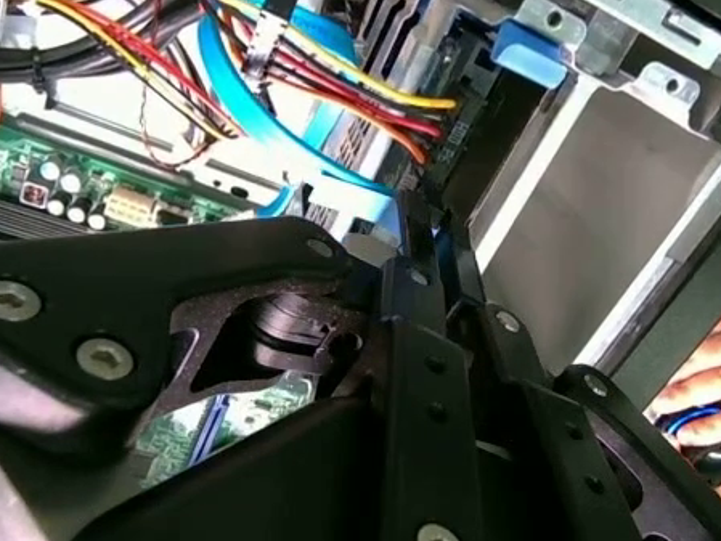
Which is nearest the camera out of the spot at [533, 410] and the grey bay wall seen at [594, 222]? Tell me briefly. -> The spot at [533, 410], by the look of it.
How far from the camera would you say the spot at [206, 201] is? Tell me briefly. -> 313 mm from the camera.
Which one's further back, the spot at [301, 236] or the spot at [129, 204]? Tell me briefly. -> The spot at [129, 204] is more distant.
